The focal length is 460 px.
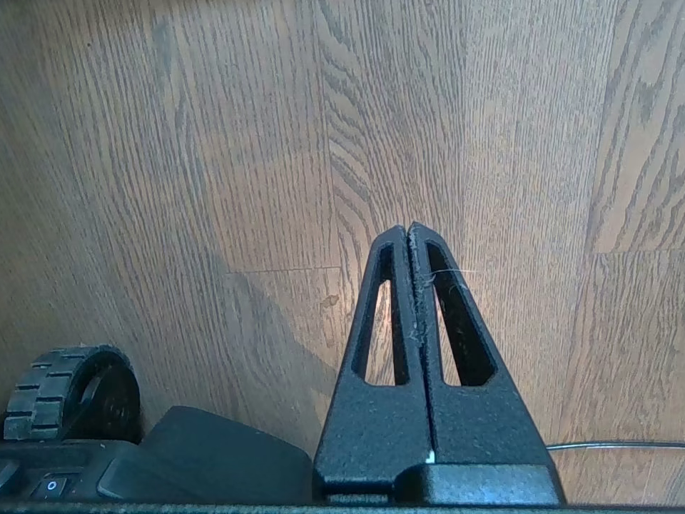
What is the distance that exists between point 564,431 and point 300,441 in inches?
12.69

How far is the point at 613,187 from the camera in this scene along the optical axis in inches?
16.43

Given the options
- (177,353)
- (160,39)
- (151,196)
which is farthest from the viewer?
(177,353)

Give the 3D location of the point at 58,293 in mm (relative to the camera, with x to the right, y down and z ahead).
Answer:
(-308, 39, 516)

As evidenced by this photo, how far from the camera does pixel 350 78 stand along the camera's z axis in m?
0.402

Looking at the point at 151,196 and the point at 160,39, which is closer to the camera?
the point at 160,39

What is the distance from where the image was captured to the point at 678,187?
16.28 inches

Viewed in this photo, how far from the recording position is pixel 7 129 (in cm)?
44.6

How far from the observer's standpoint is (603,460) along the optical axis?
549 millimetres

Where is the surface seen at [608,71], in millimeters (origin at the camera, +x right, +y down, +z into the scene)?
(228, -159, 380)

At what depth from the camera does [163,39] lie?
402mm

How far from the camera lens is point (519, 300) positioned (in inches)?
18.51

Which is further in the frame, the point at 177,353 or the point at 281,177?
the point at 177,353

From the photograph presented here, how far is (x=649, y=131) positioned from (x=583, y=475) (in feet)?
1.395

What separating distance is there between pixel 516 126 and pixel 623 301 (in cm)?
22.2

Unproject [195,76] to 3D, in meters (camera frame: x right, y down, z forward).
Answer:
(-0.129, -0.159, 0.413)

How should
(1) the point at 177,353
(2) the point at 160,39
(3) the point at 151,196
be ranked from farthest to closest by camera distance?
(1) the point at 177,353 → (3) the point at 151,196 → (2) the point at 160,39

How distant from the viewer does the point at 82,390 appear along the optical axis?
1.496 ft

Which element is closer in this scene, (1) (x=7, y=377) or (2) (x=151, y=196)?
(2) (x=151, y=196)

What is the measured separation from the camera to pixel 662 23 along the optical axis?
36.3 centimetres

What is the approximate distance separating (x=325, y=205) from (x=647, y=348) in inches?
15.02

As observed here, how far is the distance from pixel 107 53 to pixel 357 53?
0.217 meters

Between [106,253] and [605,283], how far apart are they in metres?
0.516
